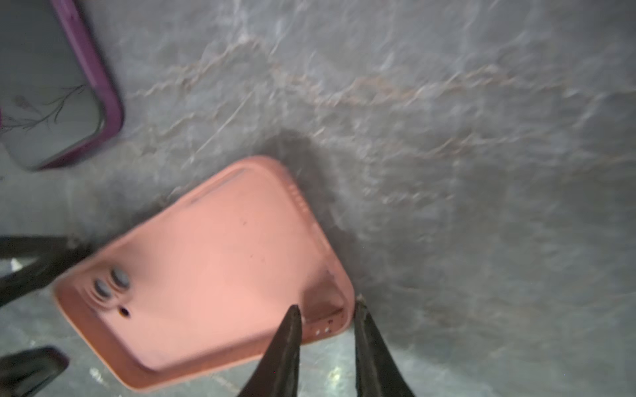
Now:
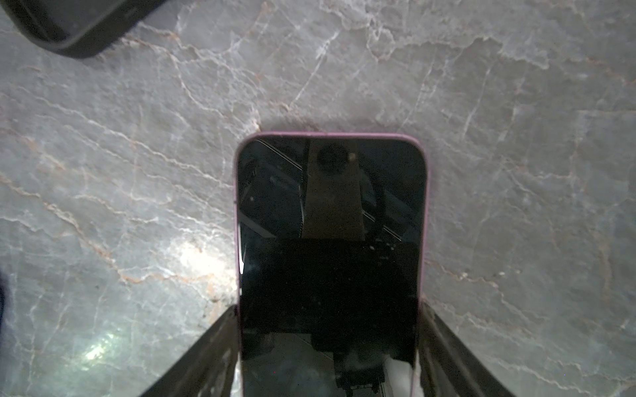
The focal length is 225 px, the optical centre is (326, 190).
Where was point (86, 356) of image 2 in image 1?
out of view
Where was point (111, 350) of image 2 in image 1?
out of view
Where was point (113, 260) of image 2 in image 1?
out of view
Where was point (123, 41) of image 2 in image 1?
out of view
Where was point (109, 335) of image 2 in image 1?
out of view
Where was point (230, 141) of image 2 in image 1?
out of view
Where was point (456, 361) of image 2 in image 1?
on the gripper
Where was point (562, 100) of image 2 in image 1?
out of view
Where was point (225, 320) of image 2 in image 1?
on the gripper
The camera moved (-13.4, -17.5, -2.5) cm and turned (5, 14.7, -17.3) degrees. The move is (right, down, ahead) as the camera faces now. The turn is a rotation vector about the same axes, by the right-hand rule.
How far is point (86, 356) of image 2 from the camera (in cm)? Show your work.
In image 1: out of view, so can't triangulate
Depth by eye: about 10.0 cm
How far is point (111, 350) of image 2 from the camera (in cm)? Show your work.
In image 1: out of view, so can't triangulate
Depth by eye: about 10.0 cm
